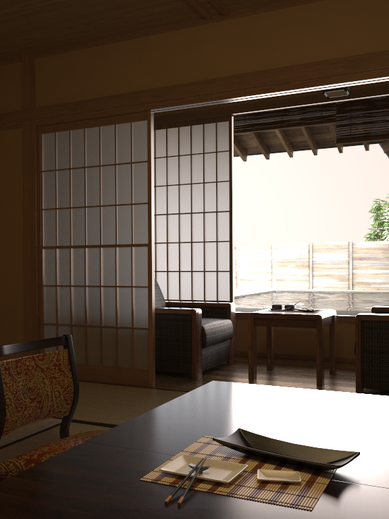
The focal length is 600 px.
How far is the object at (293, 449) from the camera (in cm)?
153.0
